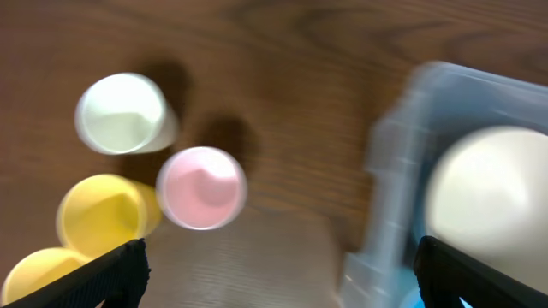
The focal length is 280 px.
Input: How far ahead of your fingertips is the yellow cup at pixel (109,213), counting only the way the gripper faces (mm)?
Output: 176 mm
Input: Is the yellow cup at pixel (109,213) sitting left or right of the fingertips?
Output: left
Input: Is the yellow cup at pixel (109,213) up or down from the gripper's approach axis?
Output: down
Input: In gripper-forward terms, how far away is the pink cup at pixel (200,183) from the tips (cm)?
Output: 21.4 cm
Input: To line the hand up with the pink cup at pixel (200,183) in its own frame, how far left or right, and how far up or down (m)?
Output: left by 0.090 m, then down by 0.106 m
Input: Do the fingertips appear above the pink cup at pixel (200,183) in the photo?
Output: no
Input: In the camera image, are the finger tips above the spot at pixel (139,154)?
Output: no
